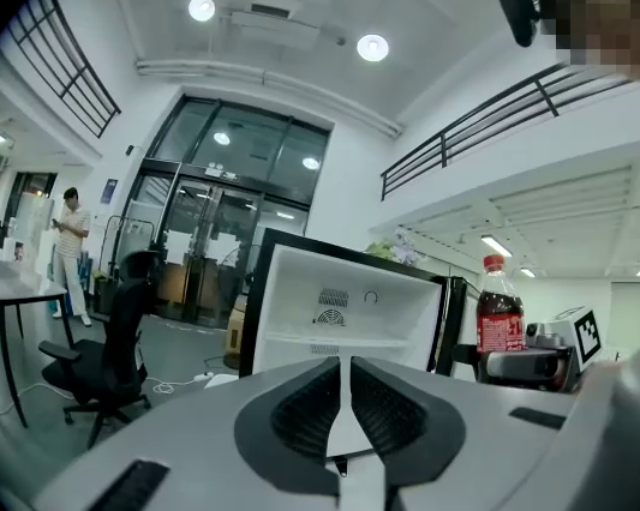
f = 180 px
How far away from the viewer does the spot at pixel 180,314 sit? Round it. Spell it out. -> nine feet
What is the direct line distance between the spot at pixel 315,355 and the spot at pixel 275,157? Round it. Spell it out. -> twelve feet
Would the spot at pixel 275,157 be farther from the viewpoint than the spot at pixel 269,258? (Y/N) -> Y
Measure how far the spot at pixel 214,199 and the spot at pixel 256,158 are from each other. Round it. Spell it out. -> four feet
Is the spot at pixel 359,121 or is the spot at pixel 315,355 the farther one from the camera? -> the spot at pixel 359,121
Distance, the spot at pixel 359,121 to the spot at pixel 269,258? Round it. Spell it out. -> fifteen feet
